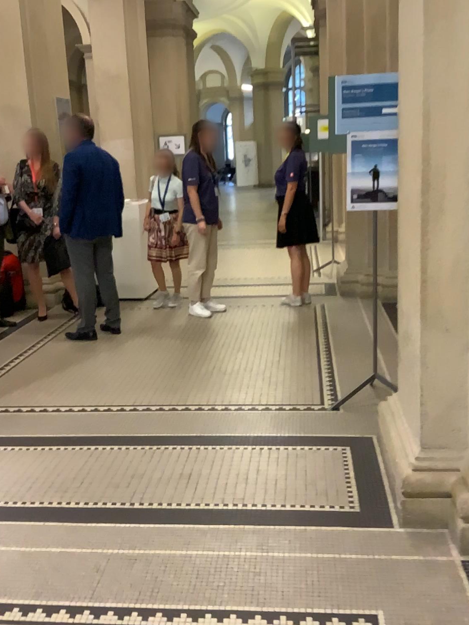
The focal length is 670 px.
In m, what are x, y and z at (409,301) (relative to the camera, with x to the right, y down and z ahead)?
(0.67, -0.04, 2.57)

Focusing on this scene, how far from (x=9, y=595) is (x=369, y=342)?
3.23 metres

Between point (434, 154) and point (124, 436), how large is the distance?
2.14 meters

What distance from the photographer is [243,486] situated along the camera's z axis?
9.73ft

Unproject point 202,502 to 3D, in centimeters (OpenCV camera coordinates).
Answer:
(-13, 79, 284)

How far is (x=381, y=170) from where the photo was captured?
3587 mm

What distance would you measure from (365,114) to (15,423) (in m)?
2.57

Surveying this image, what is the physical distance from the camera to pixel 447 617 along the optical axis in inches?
82.7

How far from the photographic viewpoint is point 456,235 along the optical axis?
7.73 feet

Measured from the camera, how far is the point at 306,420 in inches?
142

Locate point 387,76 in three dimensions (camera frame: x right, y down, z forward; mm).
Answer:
(771, -1187, 3308)

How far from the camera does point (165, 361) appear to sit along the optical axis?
4685mm

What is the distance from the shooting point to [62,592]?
226cm

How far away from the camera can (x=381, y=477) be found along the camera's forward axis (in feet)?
9.52

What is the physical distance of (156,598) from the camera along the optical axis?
87.8 inches

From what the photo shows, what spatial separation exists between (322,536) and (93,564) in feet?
2.77

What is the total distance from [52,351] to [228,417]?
1.83 meters

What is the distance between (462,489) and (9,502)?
6.09 feet
